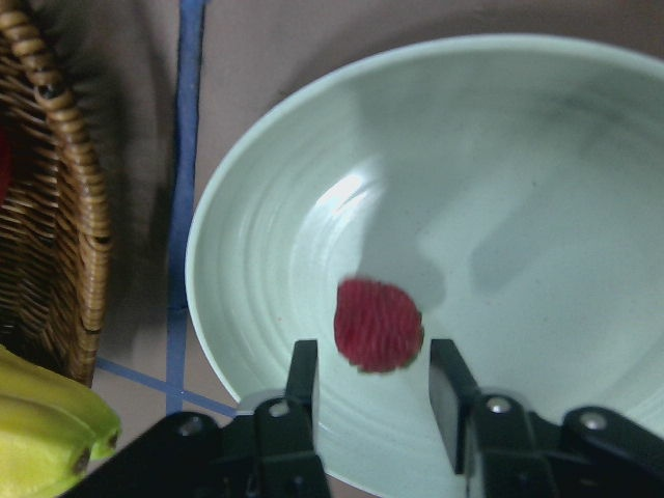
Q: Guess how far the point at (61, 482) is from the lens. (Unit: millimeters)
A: Seen from the camera, the point at (61, 482) lies at a depth of 151 millimeters.
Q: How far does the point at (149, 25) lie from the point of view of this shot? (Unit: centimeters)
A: Along the camera's viewing axis, the point at (149, 25) is 15.0 centimeters out.
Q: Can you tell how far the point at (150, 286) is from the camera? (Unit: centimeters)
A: The distance between the lens and the point at (150, 286) is 21.9 centimeters.
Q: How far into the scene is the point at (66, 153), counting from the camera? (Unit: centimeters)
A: The camera is separated from the point at (66, 153) by 13.7 centimeters.
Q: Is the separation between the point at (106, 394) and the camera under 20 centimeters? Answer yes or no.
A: no
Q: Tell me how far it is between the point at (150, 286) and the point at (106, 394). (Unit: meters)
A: Between the point at (150, 286) and the point at (106, 394), the distance is 0.106 meters.
